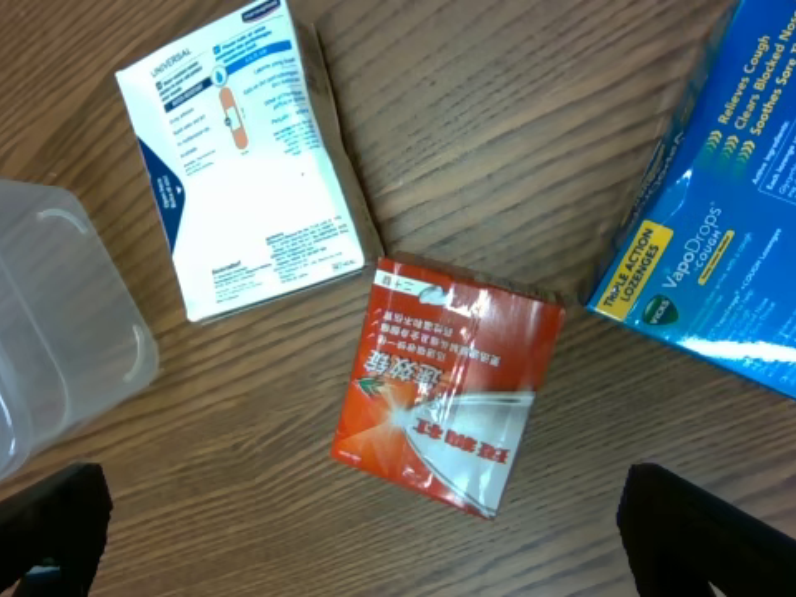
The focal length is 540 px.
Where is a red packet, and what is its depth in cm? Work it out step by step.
Location: (458, 337)
Endpoints: (414, 488), (474, 281)
Apparent size = √((474 - 414)² + (488 - 281)²) = 216 px
Real size ≈ 8.4 cm
Distance = focal length × real size / apparent size = 540 × 8.4 / 216 = 21.0 cm
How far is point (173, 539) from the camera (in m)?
0.288
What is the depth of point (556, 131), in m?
0.211
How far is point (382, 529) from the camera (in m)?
0.253
